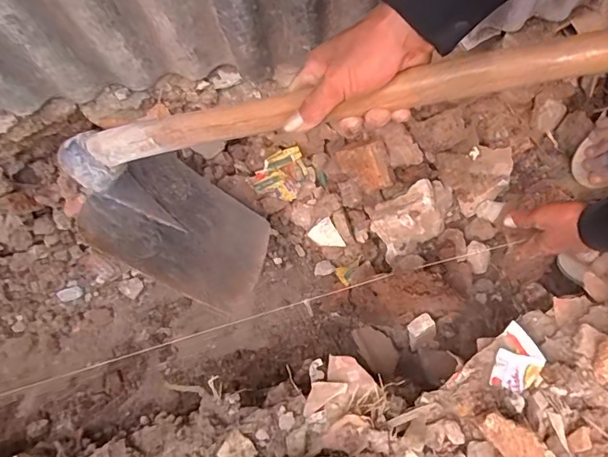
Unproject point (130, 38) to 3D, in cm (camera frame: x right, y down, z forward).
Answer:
(-20.5, -22.7, 55.2)

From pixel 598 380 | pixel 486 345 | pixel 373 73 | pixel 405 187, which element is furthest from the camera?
pixel 405 187

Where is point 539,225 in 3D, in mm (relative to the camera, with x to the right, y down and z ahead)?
(285, -3, 521)

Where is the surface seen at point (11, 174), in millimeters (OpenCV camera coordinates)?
(-449, -87, 751)

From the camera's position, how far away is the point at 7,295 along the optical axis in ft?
2.63

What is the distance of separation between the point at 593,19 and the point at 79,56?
2.426 ft

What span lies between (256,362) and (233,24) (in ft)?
1.62

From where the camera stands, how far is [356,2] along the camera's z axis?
1.731ft

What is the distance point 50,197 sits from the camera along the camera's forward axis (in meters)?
0.72

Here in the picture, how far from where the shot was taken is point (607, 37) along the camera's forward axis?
0.941ft

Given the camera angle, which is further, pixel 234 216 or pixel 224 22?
pixel 234 216

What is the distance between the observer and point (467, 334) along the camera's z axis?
2.186 feet

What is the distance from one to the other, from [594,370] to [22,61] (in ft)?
2.42

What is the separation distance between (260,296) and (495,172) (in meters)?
0.45

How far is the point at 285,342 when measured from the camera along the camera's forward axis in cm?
75.3

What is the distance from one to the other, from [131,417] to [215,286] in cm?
25.8

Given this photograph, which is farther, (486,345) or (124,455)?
(124,455)

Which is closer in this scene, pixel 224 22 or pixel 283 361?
pixel 224 22

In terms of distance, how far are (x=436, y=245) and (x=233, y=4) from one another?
464 mm

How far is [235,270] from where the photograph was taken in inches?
24.72

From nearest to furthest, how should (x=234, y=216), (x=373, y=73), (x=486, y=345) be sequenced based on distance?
(x=373, y=73) → (x=486, y=345) → (x=234, y=216)

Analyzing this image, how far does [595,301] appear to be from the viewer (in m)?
0.52

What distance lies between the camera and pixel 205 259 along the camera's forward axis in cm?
61.4
